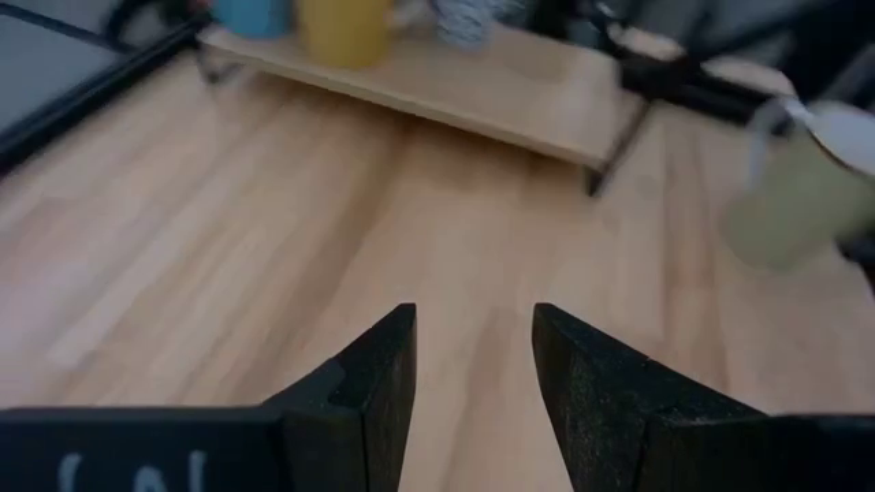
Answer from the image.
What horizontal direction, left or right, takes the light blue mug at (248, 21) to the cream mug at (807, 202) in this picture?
right
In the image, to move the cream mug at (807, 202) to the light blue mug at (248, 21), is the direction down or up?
up
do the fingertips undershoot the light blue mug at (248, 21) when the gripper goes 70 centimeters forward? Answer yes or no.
no
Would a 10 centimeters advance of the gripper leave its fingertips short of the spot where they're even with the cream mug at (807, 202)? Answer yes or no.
yes
